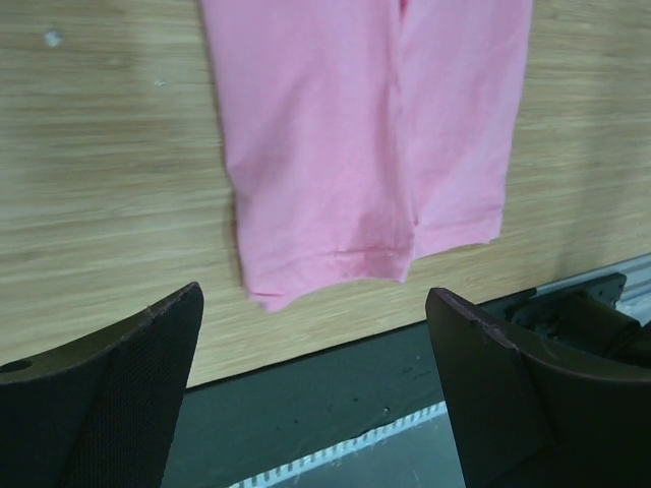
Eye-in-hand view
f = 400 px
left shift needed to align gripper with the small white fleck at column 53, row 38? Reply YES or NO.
YES
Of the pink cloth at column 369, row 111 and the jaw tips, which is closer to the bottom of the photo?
the jaw tips
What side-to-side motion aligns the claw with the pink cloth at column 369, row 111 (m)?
0.032 meters to the right
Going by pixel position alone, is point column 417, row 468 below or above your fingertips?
below
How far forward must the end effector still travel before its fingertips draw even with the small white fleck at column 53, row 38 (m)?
0.100 meters
